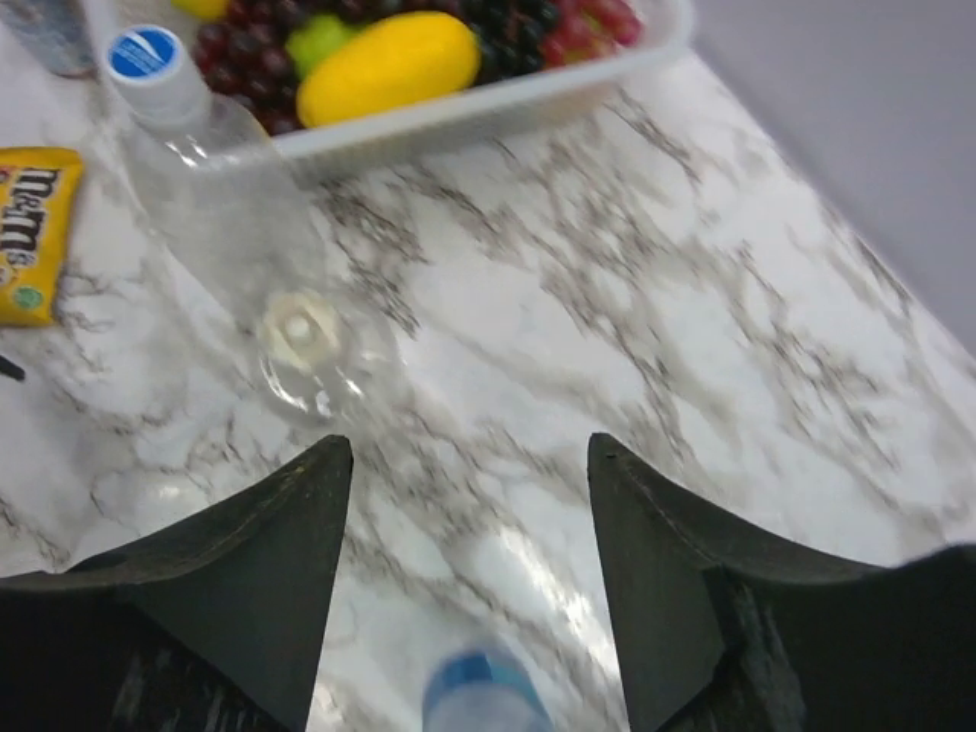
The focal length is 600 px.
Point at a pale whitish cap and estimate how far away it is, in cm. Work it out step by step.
Pixel: (157, 80)
Endpoints: (122, 97), (189, 58)
Apparent size = sqrt((189 - 122)^2 + (97 - 58)^2) = 78 px
True size: about 2.9 cm
Distance = focal length * true size / apparent size = 600 * 2.9 / 78 = 22.3 cm
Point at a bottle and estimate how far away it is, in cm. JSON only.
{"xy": [215, 186], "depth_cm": 27.0}
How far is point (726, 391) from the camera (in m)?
0.433
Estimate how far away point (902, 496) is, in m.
0.427
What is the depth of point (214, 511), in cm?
9.7
